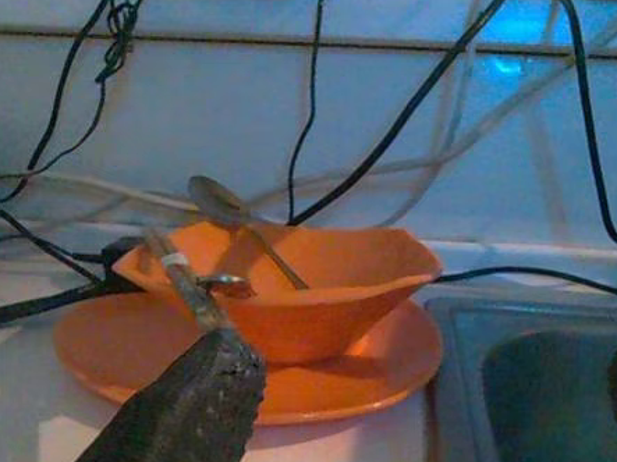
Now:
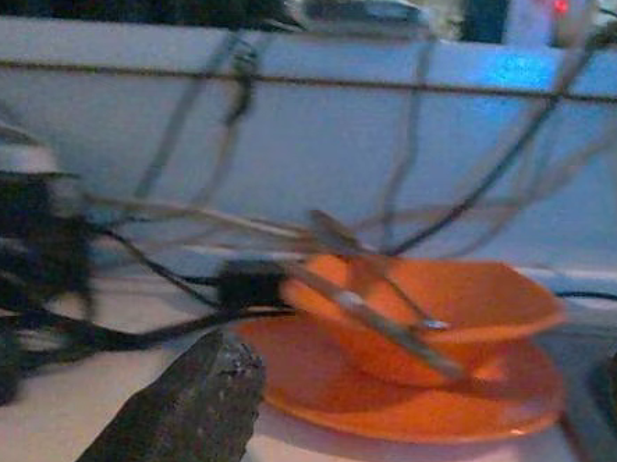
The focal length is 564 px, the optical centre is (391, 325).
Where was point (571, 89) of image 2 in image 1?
[483, 41]
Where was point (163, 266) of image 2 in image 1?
[51, 243]
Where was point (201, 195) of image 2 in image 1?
[91, 166]
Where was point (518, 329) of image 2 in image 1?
[364, 290]
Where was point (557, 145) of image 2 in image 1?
[470, 103]
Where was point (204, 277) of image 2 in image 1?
[94, 254]
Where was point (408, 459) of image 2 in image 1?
hidden
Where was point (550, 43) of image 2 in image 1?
out of view
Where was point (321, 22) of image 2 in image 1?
out of view
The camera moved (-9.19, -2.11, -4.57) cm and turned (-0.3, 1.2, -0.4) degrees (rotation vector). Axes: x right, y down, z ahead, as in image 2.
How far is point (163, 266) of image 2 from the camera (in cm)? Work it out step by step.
Match in image 1: (51, 243)
Lens distortion: small
Without the rotation = (51, 243) rotated by (0.3, -1.2, 0.4) degrees = (35, 236)
Disparity in x = 35 - 163 = -128 px
Pixels from centre = 35 - 391 = -356 px
Depth = (focal length * move right - pixels from centre * move ahead) / disparity = (564 * (-9.19) - (-356) * (-4.57)) / (-128) = (-5183.16 - 1626.92) / (-128) = -6810.08 / (-128) = 53.2 cm
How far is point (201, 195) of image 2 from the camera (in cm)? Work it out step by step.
Match in image 1: (91, 166)
Lens distortion: small
Without the rotation = (91, 166) rotated by (0.3, -1.2, 0.4) degrees = (76, 159)
Disparity in x = 76 - 201 = -125 px
Pixels from centre = 76 - 391 = -315 px
Depth = (focal length * move right - pixels from centre * move ahead) / disparity = (564 * (-9.19) - (-315) * (-4.57)) / (-125) = (-5183.16 - 1439.55) / (-125) = -6622.71 / (-125) = 53.0 cm
